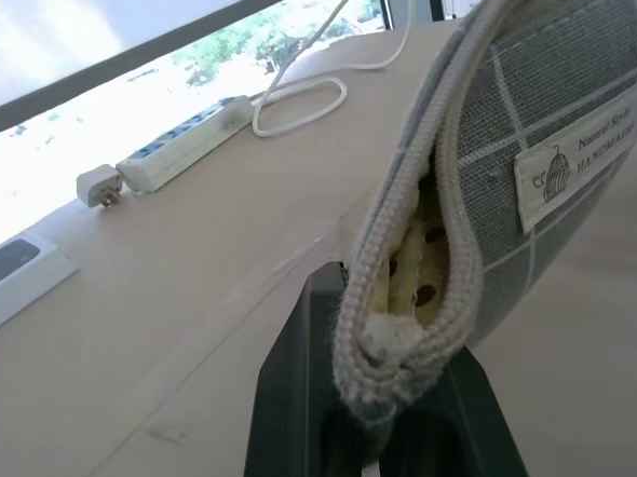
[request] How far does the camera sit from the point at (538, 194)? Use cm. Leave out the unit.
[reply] 11
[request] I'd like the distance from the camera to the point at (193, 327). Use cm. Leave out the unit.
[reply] 25
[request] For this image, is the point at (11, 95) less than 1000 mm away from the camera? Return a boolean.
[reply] True
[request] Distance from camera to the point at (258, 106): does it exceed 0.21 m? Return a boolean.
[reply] True
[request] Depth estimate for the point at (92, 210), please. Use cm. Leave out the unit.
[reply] 48
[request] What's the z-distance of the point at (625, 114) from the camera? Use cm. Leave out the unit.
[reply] 12
